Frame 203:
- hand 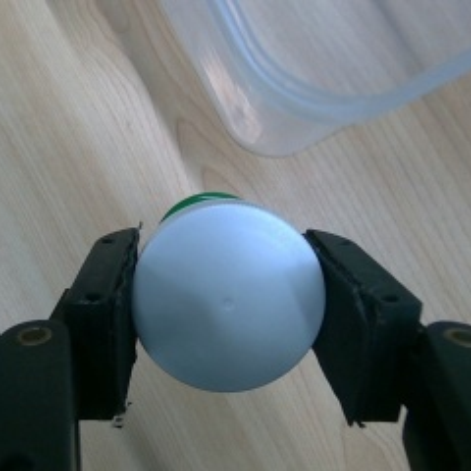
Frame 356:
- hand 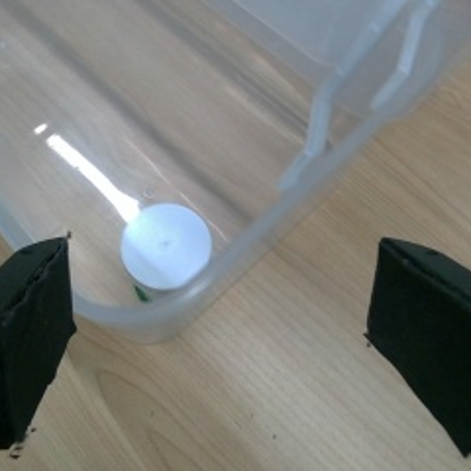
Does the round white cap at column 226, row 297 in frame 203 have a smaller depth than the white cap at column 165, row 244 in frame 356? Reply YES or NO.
YES.
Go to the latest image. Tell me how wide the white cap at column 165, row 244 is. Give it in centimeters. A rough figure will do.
4 centimetres.
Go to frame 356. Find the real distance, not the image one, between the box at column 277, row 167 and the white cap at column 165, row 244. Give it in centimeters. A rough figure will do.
11 centimetres.
